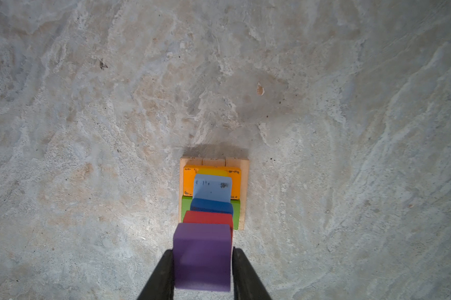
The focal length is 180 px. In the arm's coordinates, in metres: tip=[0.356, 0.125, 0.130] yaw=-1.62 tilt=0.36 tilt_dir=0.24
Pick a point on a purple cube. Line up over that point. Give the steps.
Purple cube: pixel (202, 256)
Spot straight below the gripper: (201, 260)
Offset right in the picture ~ 0.001 m
Offset up in the picture ~ 0.006 m
Picture right, in the arm's axes = (cos(yaw), sin(yaw)) = (cos(-1.62), sin(-1.62)) = (-0.049, -0.999)
Picture up, in the arm's axes = (-sin(yaw), cos(yaw)) = (0.999, -0.049)
Move = offset right * picture right + offset up * picture up = 0.001 * (-0.049, -0.999) + 0.006 * (0.999, -0.049) = (0.006, -0.001) m
Goal = tip + move = (0.356, 0.125) + (0.006, -0.001) = (0.362, 0.124) m
Distance to move = sqrt(0.006**2 + (-0.001)**2) = 0.006 m
Lined up before moving (within 0.02 m)? 0.006 < 0.02, so yes
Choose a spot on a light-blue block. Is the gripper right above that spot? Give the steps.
Light-blue block: pixel (212, 187)
Spot straight below the gripper: (201, 260)
Offset right in the picture ~ 0.004 m
Offset up in the picture ~ 0.027 m
Picture right, in the arm's axes = (cos(yaw), sin(yaw)) = (cos(-1.62), sin(-1.62)) = (-0.049, -0.999)
Picture up, in the arm's axes = (-sin(yaw), cos(yaw)) = (0.999, -0.049)
Move = offset right * picture right + offset up * picture up = 0.004 * (-0.049, -0.999) + 0.027 * (0.999, -0.049) = (0.027, -0.005) m
Goal = tip + move = (0.356, 0.125) + (0.027, -0.005) = (0.383, 0.120) m
Distance to move = sqrt(0.027**2 + (-0.005)**2) = 0.027 m
Lined up (within 0.02 m)? 0.027 >= 0.02, so no
